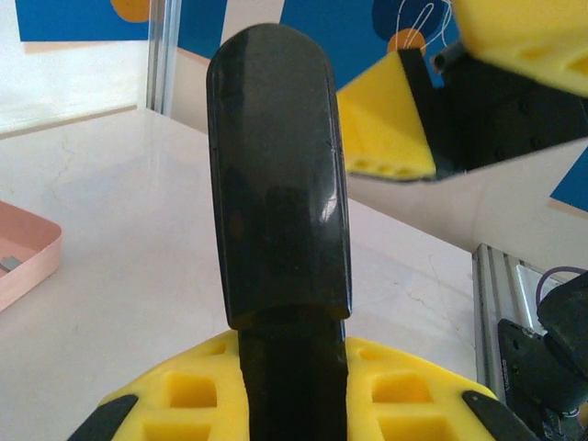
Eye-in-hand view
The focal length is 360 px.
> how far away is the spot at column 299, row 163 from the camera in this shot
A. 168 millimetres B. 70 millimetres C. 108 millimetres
B
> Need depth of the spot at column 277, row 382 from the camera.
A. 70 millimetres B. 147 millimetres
A
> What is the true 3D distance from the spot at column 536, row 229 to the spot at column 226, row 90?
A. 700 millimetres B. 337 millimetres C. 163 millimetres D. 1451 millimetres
A
